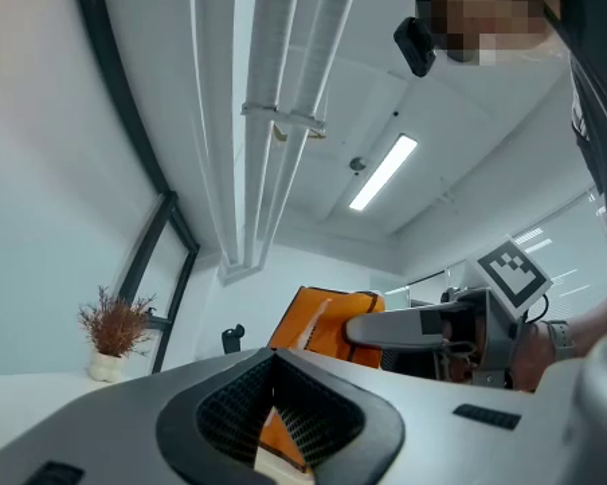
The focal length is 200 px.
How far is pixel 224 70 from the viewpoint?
2.465ft

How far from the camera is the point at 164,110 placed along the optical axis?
70.8 centimetres

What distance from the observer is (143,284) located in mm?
1133

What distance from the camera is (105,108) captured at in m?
0.516

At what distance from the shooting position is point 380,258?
3.875 meters

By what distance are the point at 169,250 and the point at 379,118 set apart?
255.7 centimetres

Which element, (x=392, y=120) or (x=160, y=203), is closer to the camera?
(x=160, y=203)

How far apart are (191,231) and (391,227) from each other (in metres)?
3.651

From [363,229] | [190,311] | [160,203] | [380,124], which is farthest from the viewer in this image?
[363,229]

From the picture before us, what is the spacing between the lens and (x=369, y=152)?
2.590 metres

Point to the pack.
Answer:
(324,315)

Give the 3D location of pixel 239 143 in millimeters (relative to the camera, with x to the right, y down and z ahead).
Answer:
(-408, -670, 1232)

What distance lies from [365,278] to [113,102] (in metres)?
3.795

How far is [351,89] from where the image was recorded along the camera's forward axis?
1886 mm

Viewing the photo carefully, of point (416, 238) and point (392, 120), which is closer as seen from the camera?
point (392, 120)

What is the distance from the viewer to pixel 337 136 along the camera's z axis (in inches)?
95.44

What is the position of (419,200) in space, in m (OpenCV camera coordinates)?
(1.960, -0.694, 3.250)

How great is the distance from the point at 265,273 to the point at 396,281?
2484 millimetres
